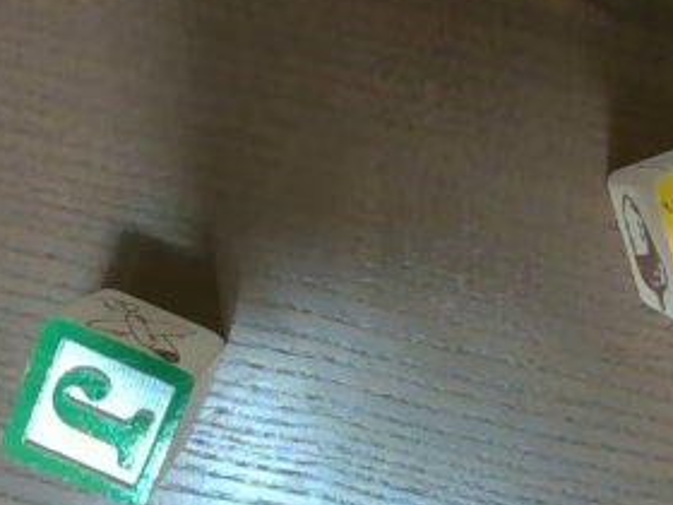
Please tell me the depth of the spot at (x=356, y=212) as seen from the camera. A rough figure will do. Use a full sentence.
From the lens, the spot at (x=356, y=212) is about 170 mm away.

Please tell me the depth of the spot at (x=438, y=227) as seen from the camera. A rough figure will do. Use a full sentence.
From the lens, the spot at (x=438, y=227) is about 169 mm away.

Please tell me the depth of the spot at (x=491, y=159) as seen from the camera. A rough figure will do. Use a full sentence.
From the lens, the spot at (x=491, y=159) is about 167 mm away.

